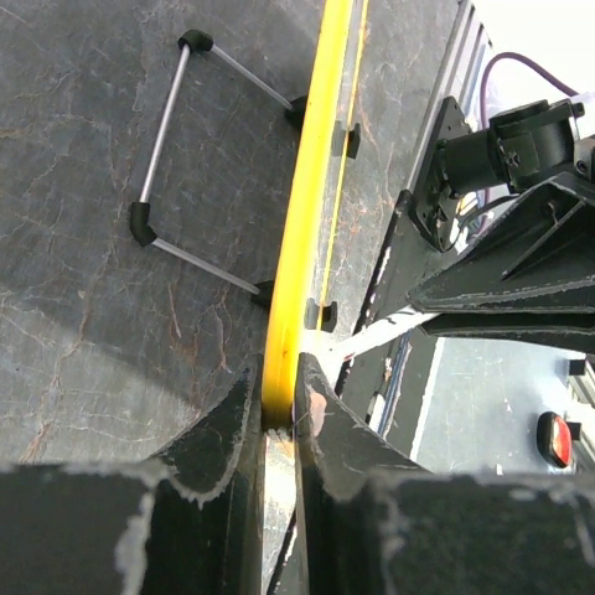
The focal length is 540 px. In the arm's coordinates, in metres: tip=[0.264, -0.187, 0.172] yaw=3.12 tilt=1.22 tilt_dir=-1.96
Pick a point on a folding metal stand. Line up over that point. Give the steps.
Folding metal stand: at (195, 42)
Spot straight below the gripper: (50, 382)
Gap right in the picture ≈ 0.073 m
Gap up in the picture ≈ 0.223 m
Picture right, in the arm's axes = (cos(yaw), sin(yaw)) = (cos(3.12), sin(3.12)) = (-1.000, 0.022)
Picture up, in the arm's axes = (-sin(yaw), cos(yaw)) = (-0.022, -1.000)
Move = gap right * picture right + gap up * picture up = 0.073 * (-1.000, 0.022) + 0.223 * (-0.022, -1.000) = (-0.078, -0.221) m
Goal = tip + move = (0.264, -0.187) + (-0.078, -0.221) = (0.186, -0.408) m
Length of the move = sqrt((-0.078)^2 + (-0.221)^2) = 0.234 m
Lined up before moving (within 0.02 m)? 0.234 >= 0.02, so no
